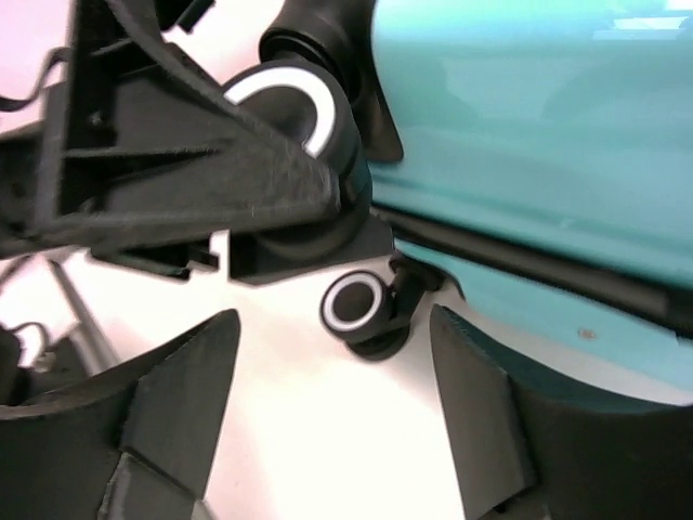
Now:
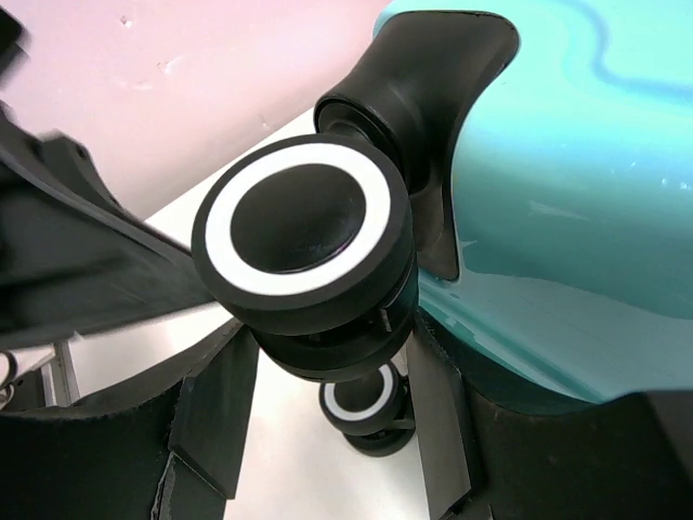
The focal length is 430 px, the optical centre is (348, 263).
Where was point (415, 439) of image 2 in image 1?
[410, 342]
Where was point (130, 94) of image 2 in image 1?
hidden
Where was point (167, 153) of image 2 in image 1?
hidden
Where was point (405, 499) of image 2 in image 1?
[409, 390]
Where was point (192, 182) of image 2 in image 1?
hidden
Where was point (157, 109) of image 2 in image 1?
hidden
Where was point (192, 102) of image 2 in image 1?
hidden
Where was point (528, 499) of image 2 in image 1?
on the gripper
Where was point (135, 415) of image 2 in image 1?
on the gripper
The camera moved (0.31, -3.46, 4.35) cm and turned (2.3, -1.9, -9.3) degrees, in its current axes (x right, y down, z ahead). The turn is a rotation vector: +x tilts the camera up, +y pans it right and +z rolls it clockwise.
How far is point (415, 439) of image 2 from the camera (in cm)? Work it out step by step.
Match in image 1: (410, 342)
Lens distortion: small
With the camera's turn undone = (410, 342) rotated by (-2.3, 1.9, 9.3) degrees = (410, 371)
Parallax in y = 371 − 439 = -68 px
Pixels from centre = 371 − 263 = 108 px
Depth = (focal length × move down − pixels from centre × move ahead) / parallax = (430 × (-3.46) − 108 × 4.35) / (-68) = (-1487.8 − 469.8) / (-68) = -1957.6 / (-68) = 28.8 cm
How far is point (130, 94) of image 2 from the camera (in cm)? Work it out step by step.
Match in image 1: hidden, so can't triangulate
Estimated depth ≈ 52.7 cm
